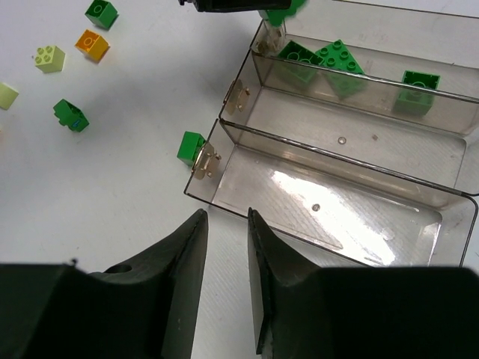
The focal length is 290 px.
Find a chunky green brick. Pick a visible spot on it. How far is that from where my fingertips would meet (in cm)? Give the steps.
Where the fingertips would meet: pixel (227, 216), depth ≈ 14.9 cm
Chunky green brick: pixel (193, 141), depth ≈ 32.1 cm
Forward = object depth - fingertip depth = 32.1 - 14.9 = 17.2 cm
Right of the fingertips ≈ -4.4 cm
Down from the fingertips ≈ -6.3 cm
Straight-line distance = sqrt(forward^2 + right^2 + down^2) = sqrt(17.2^2 + (-4.4)^2 + (-6.3)^2) = 18.8 cm
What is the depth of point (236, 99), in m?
0.304
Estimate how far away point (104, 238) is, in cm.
35.3
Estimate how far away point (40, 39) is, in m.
0.477
